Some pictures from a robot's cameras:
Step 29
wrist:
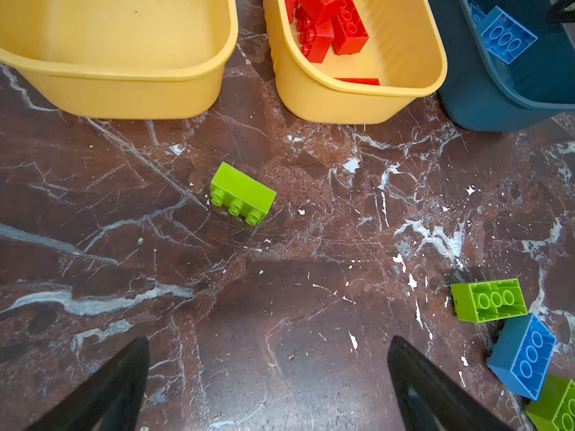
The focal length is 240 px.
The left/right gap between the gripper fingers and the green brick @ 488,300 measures 209 mm right.
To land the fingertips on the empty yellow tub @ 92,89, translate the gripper 115 mm left, 85 mm up and 120 mm forward.
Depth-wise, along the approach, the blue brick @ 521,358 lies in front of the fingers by 79 mm.
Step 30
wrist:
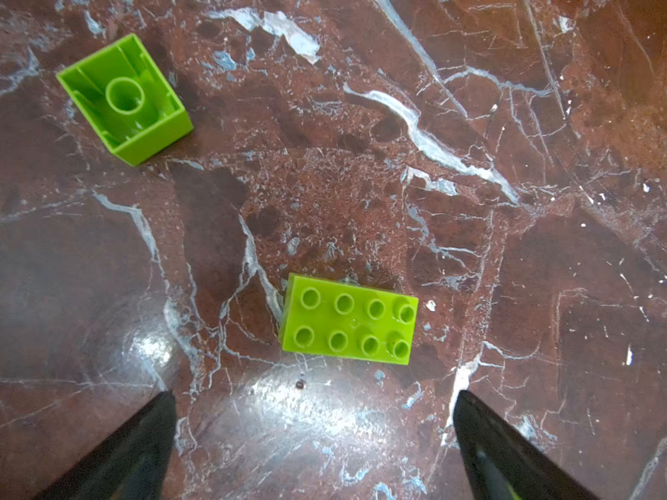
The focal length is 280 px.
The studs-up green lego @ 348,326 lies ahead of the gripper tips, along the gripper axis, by 41 mm.
